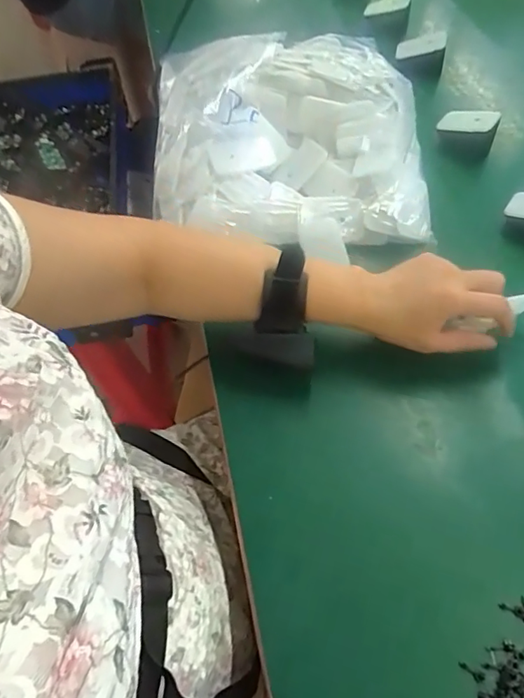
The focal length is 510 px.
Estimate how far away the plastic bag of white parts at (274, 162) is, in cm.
56.4
